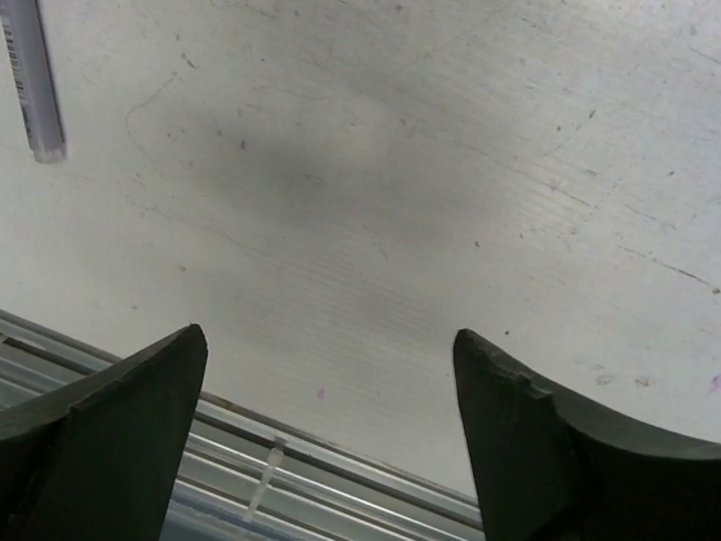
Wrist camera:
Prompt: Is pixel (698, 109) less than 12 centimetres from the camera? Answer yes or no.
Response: No.

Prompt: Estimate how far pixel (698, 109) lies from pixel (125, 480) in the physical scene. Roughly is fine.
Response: About 19 centimetres.

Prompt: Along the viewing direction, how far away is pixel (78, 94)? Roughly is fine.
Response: About 19 centimetres.

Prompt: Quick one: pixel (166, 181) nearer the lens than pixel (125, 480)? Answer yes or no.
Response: No.

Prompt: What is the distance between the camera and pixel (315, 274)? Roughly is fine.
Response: About 21 centimetres.

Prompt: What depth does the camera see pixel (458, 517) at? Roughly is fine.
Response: About 28 centimetres.

